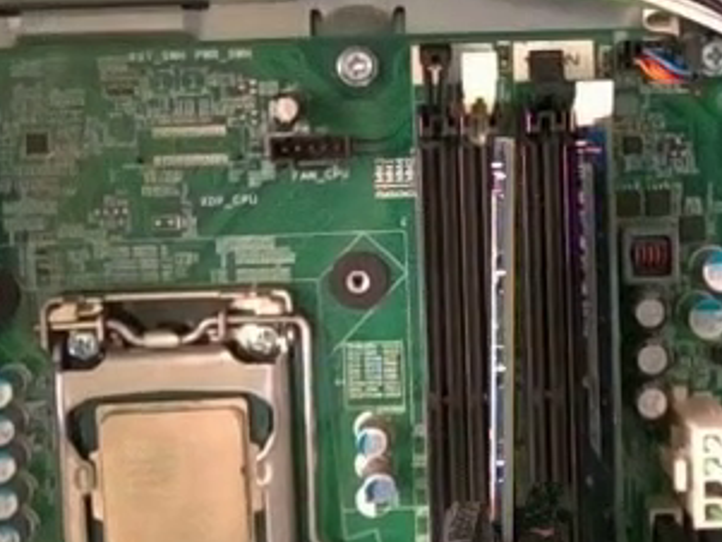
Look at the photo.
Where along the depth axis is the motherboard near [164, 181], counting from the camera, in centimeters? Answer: 19.7 cm.
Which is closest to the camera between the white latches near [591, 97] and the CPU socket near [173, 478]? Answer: The white latches.
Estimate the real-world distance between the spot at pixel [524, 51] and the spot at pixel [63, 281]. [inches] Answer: 4.1 in.
